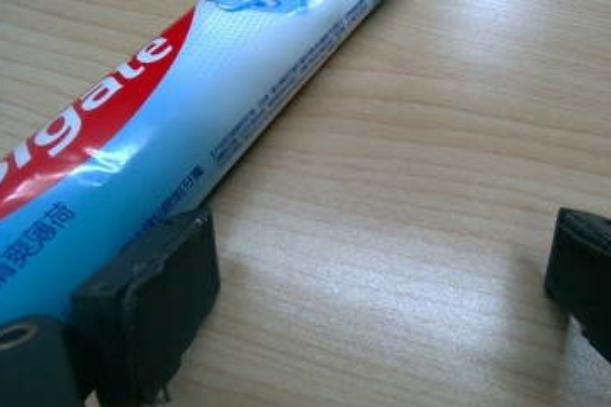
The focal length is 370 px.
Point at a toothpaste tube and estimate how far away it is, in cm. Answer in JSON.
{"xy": [126, 161], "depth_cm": 8.3}
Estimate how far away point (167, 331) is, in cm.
6.4
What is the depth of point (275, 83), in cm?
11.0
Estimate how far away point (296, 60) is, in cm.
11.5
